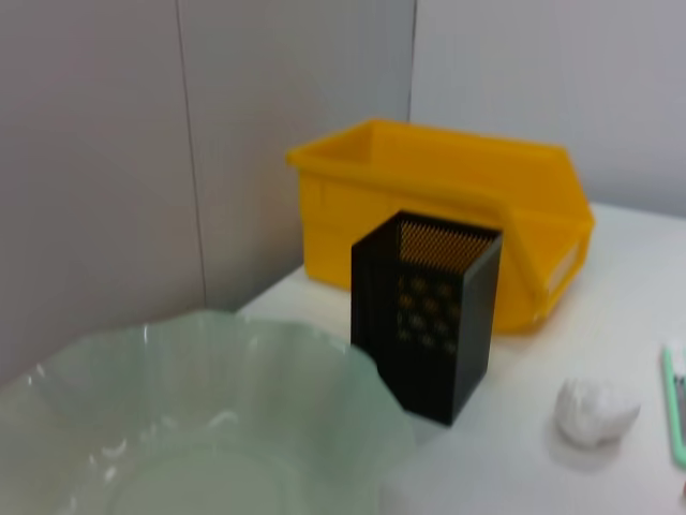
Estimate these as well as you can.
Is the point at (302,137) located more distant from the camera compared to the point at (624,56)? Answer yes or no.
=> No
Is the point at (309,481) located more distant from the camera compared to the point at (394,141)? Answer yes or no.
=> No
Is the point at (371,438) located more distant from the camera compared to the point at (313,386)? Answer yes or no.
=> No
What's the camera's distance to the point at (519,64) in cm? Use a full sentence.
=> The point at (519,64) has a depth from the camera of 76.0 centimetres.
distance from the point at (313,386) to the point at (309,481) in cm? Use a full sentence.
=> The distance separating the point at (313,386) and the point at (309,481) is roughly 5.4 centimetres.
How distant is the point at (302,137) from the point at (371,438) in cm? Use a full sentence.
=> The straight-line distance between the point at (371,438) and the point at (302,137) is 35.3 centimetres.
